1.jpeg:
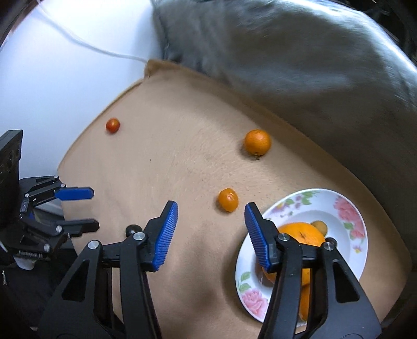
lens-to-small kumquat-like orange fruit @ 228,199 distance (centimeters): 18.6
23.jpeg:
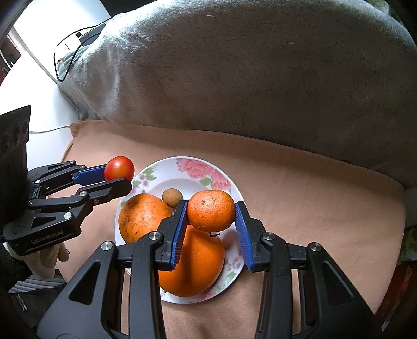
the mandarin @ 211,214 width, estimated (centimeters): 3.3
